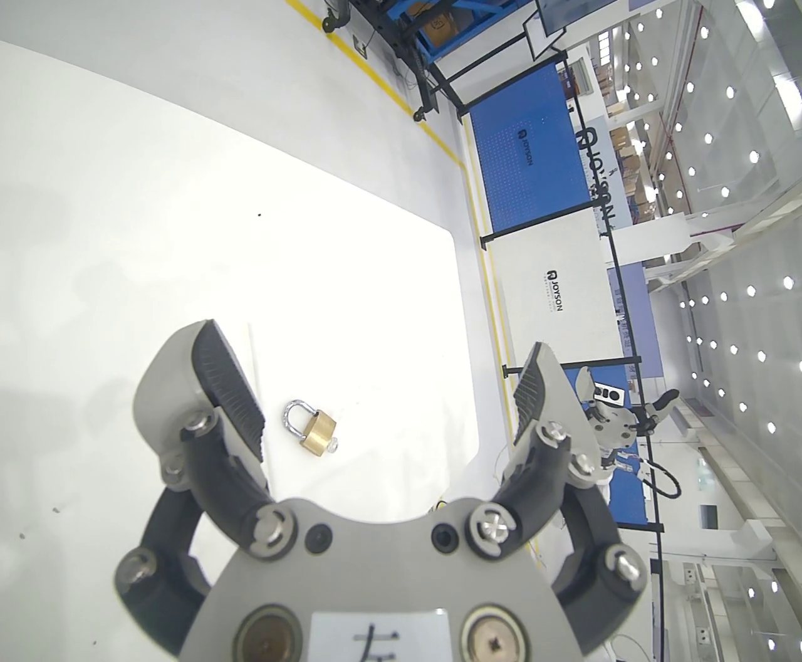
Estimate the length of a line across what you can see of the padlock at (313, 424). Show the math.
Actual span ≈ 4.2 cm
Endpoints: (301, 441), (323, 412)
Span in the image = √((323 − 301)² + (441 − 412)²) = 36 px
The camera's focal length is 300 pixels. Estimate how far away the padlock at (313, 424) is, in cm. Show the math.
Distance = focal length × actual span / span in the image = 300 × 4.2 / 36 = 35.0 cm
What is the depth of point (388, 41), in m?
2.08
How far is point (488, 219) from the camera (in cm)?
322.5
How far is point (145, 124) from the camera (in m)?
0.25
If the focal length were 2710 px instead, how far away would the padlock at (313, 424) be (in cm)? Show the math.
Distance = focal length × actual span / span in the image = 2710 × 4.2 / 36 = 316.2 cm
